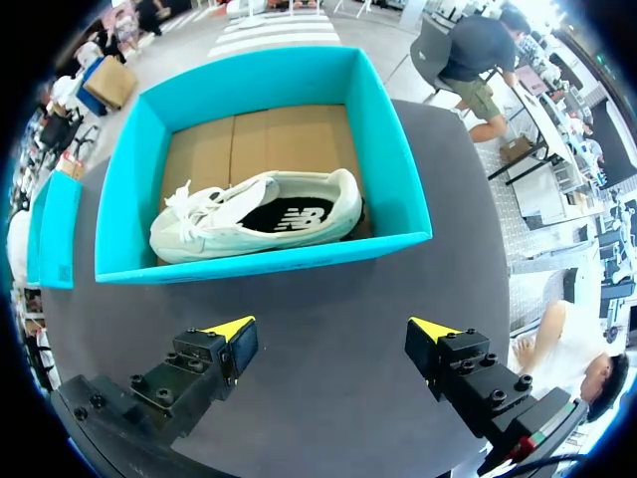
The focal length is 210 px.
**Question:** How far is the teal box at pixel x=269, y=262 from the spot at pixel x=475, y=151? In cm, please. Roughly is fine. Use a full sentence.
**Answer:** The distance of the teal box at pixel x=269, y=262 from the spot at pixel x=475, y=151 is about 51cm.

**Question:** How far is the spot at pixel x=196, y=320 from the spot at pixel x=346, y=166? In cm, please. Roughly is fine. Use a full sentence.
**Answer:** The distance of the spot at pixel x=196, y=320 from the spot at pixel x=346, y=166 is about 34cm.

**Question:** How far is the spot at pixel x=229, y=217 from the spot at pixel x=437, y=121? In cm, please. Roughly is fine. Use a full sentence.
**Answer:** The distance of the spot at pixel x=229, y=217 from the spot at pixel x=437, y=121 is about 47cm.

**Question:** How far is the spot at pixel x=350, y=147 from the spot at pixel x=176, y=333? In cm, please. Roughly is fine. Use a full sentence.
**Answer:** The distance of the spot at pixel x=350, y=147 from the spot at pixel x=176, y=333 is about 42cm.

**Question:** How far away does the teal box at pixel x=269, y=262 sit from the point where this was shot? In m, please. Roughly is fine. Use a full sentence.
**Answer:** From the lens, the teal box at pixel x=269, y=262 is about 0.15m away.

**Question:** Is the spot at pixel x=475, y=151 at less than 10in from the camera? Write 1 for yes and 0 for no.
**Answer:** 0

